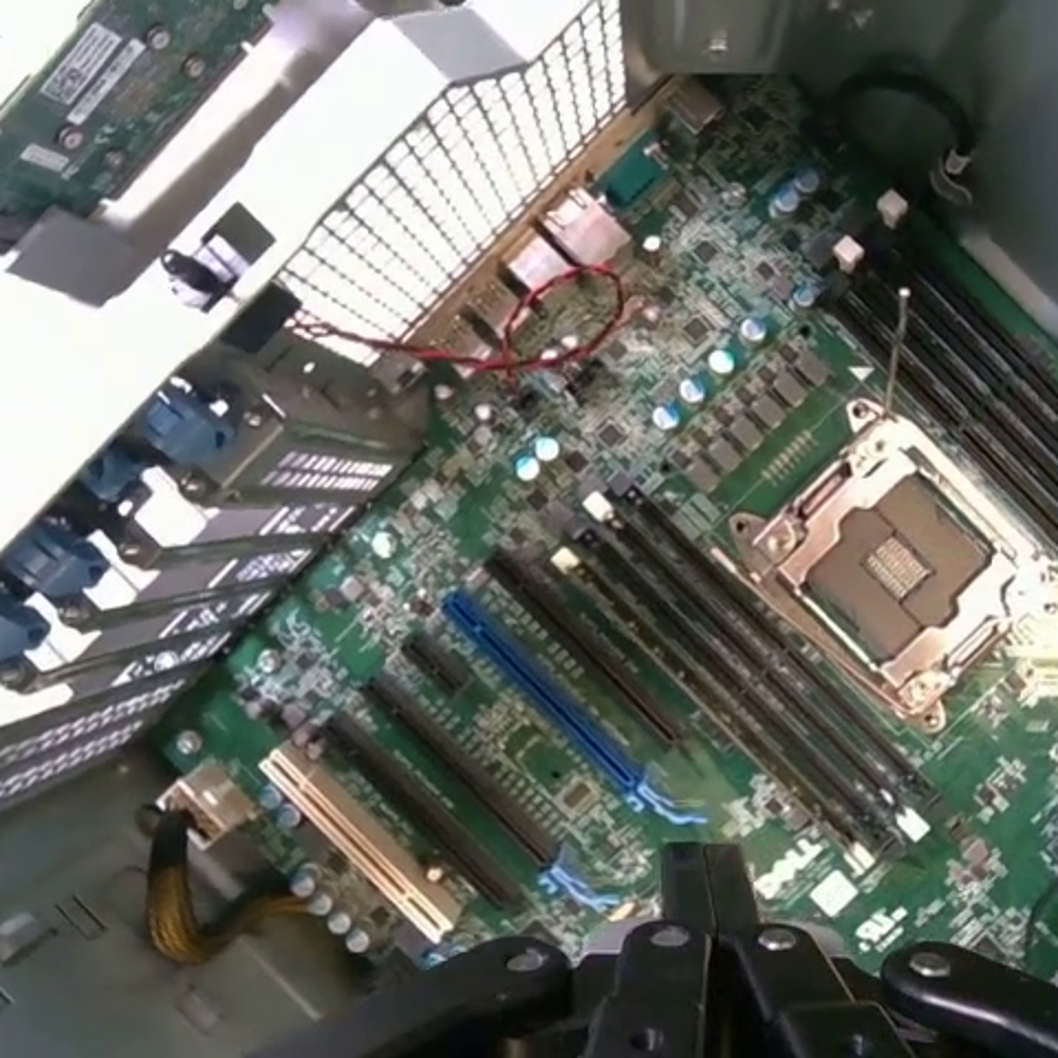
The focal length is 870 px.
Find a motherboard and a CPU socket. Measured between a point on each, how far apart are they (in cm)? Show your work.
Motherboard: pixel (748, 578), depth ≈ 29.3 cm
CPU socket: pixel (893, 563), depth ≈ 29.5 cm
Difference in the image plane ≈ 5.0 cm
Depth difference = 29.5 - 29.3 = 0.2 cm
Total distance = √(difference in the image plane² + depth difference²) = √(5.0² + 0.2²) = 5.0 cm
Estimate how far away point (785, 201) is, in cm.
28.5
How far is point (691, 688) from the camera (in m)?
0.283
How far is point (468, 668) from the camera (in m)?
0.302
